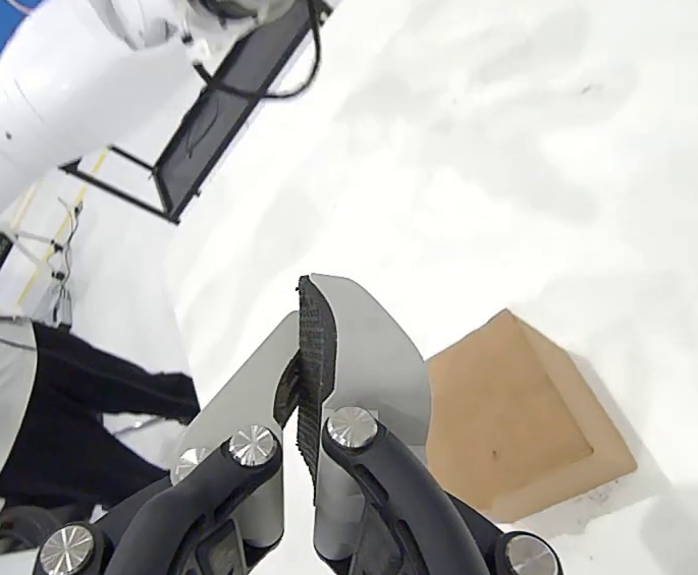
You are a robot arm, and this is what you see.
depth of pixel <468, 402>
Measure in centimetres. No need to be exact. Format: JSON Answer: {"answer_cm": 25}
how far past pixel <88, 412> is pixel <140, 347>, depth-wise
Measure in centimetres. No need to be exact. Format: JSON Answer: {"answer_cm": 105}
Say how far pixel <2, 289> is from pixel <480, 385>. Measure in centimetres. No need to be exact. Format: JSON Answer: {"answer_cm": 365}
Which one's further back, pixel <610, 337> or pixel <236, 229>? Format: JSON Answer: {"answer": "pixel <236, 229>"}
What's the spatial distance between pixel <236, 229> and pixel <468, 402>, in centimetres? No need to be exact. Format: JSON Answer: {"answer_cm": 44}
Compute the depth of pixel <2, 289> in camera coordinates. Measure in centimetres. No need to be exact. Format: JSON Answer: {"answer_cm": 304}
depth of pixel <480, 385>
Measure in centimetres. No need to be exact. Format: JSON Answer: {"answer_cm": 25}
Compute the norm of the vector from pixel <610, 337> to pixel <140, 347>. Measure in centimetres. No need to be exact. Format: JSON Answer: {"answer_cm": 202}
